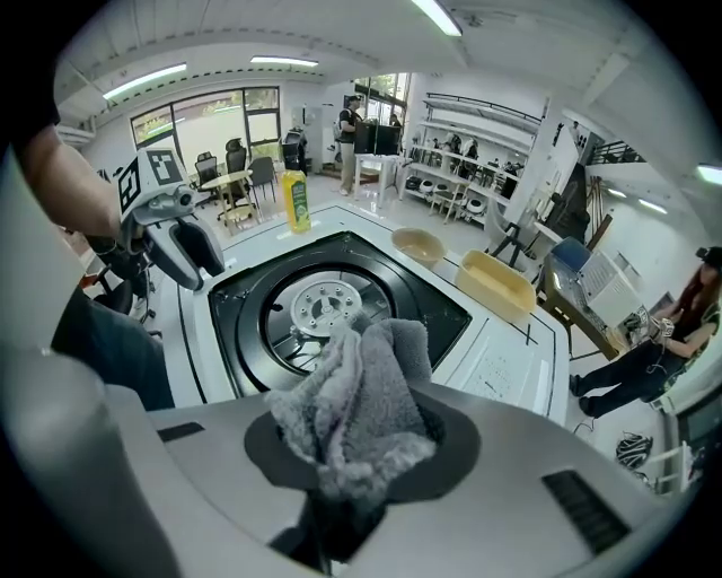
- the beige bowl at 420,244 to point 470,196 straight line: 11 feet.
- farther object (the beige tray at 496,282 | the round silver burner at 320,307): The beige tray.
- point 378,171 camera depth: 14 feet.
- 3D dist the round silver burner at 320,307 to point 378,171: 17 feet.
